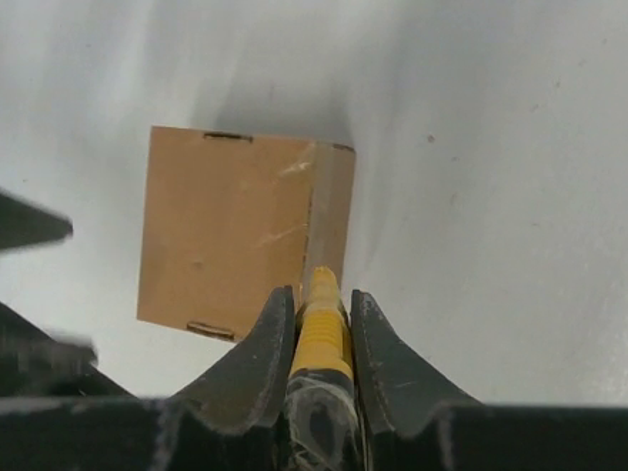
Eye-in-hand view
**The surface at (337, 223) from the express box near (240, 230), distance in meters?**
0.06

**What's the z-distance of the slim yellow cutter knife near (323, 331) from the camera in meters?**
0.11

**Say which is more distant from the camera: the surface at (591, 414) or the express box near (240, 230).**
express box near (240, 230)

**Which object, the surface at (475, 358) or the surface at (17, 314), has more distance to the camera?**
surface at (17, 314)

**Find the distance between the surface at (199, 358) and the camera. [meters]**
0.38

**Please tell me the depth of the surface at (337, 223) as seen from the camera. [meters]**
0.32

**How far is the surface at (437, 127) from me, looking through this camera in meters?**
0.31

